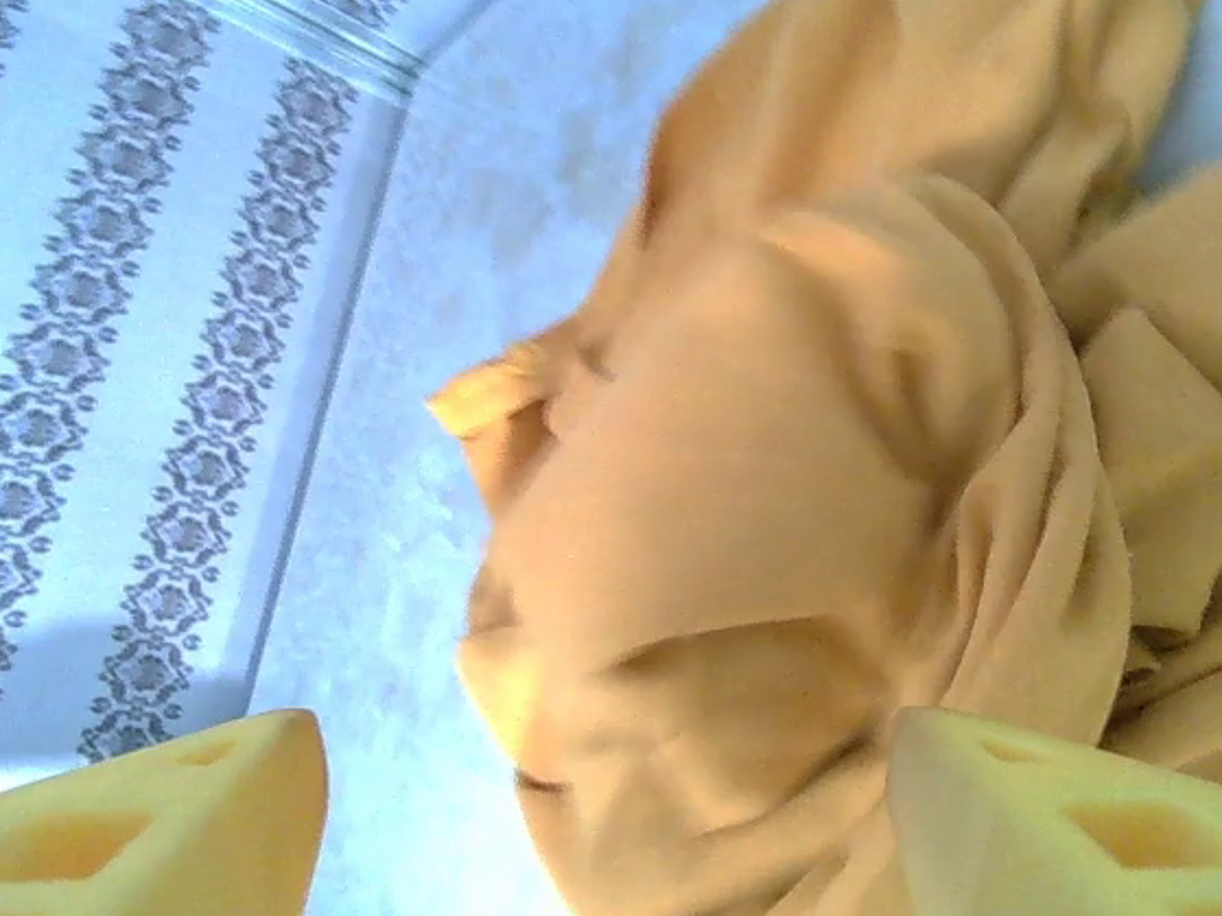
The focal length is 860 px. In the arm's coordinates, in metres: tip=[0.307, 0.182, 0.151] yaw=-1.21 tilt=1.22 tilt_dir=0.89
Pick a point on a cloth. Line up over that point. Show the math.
Cloth: pixel (910, 416)
Spot straight below the gripper: (1196, 810)
Gap right in the image ~ -0.009 m
Gap up in the image ~ 0.074 m
Image right, in the arm's axes = (cos(yaw), sin(yaw)) = (cos(-1.21), sin(-1.21)) = (0.353, -0.936)
Image up, in the arm's axes = (-sin(yaw), cos(yaw)) = (0.936, 0.353)
Move = gap right * image right + gap up * image up = -0.009 * (0.353, -0.936) + 0.074 * (0.936, 0.353) = (0.066, 0.035) m
Target = tip + move = (0.307, 0.182) + (0.066, 0.035) = (0.373, 0.217) m
Distance to move = sqrt(0.066**2 + 0.035**2) = 0.075 m
Lined up before the move (within 0.02 m)? 0.075 >= 0.02, so no
